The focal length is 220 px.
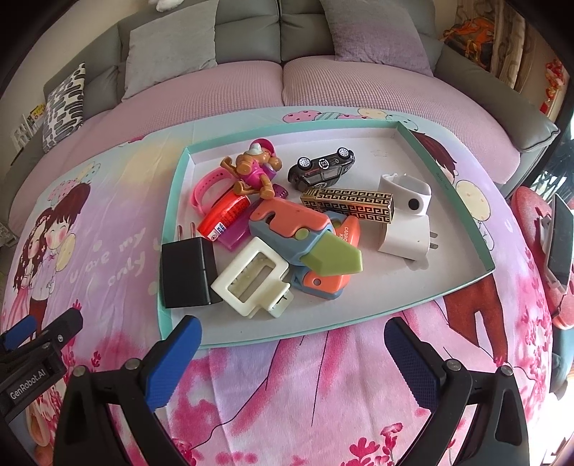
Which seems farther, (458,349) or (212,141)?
(212,141)

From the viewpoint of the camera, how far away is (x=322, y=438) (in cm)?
11.8

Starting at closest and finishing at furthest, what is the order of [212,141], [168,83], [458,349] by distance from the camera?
[458,349]
[212,141]
[168,83]

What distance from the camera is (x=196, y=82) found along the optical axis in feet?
1.468

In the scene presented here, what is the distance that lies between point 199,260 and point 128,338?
0.386ft

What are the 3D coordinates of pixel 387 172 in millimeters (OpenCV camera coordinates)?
(113, -94, 227)

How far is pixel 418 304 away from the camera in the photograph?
0.475ft

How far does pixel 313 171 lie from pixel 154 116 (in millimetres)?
460

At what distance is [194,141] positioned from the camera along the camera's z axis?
0.280 metres

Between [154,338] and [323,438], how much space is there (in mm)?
161

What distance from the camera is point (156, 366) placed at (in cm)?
6.4

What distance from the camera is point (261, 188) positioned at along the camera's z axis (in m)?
0.188

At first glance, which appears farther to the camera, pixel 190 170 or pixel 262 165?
pixel 190 170

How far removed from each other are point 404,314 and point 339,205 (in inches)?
4.10

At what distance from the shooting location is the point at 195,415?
127 millimetres

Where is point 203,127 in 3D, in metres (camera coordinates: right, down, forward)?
(-0.143, -0.207, 0.300)

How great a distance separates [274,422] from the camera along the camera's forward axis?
0.127m

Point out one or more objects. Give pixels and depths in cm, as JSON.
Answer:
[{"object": "teal-rimmed tray", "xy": [441, 180], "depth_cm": 19.7}]
